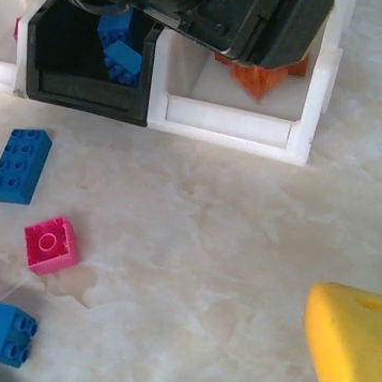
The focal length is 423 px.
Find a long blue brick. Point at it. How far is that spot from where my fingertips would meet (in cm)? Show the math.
Where the fingertips would meet: pixel (137, 304), depth ≈ 9.3 cm
Long blue brick: pixel (18, 165), depth ≈ 34.6 cm
Forward = object depth - fingertip depth = 34.6 - 9.3 = 25.3 cm
Right of the fingertips ≈ -9.5 cm
Down from the fingertips ≈ -1.9 cm
Total distance = √(forward² + right² + down²) = √(25.3² + (-9.5)² + (-1.9)²) = 27.1 cm
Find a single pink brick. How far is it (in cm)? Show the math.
Location: (50, 245)
Edge pixels: (24, 252), (75, 239)
Size in pixels = √((75 - 24)² + (252 - 239)²) = 53 px
Physical size ≈ 3.6 cm
Depth = focal length × physical size / size in pixels = 423 × 3.6 / 53 = 28.7 cm
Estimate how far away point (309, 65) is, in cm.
35.9
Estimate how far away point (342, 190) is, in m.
0.297
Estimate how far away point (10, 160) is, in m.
0.354
